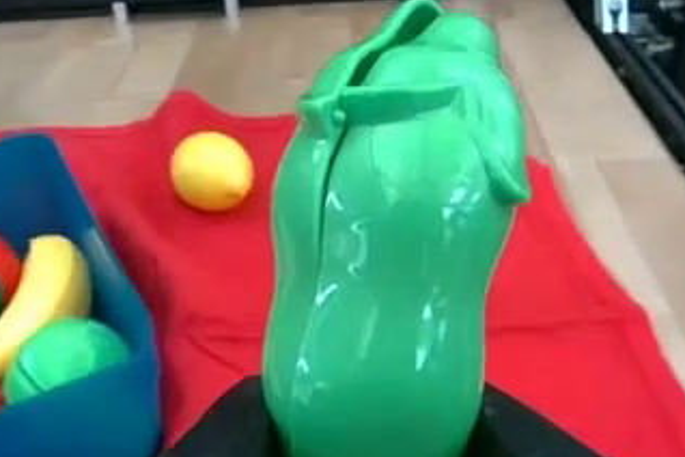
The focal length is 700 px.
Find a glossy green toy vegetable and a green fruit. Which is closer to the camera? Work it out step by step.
Glossy green toy vegetable: at (399, 184), depth ≈ 7.8 cm
Green fruit: at (74, 348), depth ≈ 25.6 cm
Comparison: 7.8 < 25.6
Closer to the camera: glossy green toy vegetable
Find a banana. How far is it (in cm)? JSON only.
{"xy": [50, 296], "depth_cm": 30.7}
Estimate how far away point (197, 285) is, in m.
0.345
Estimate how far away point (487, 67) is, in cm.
8.5
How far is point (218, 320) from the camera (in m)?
0.328
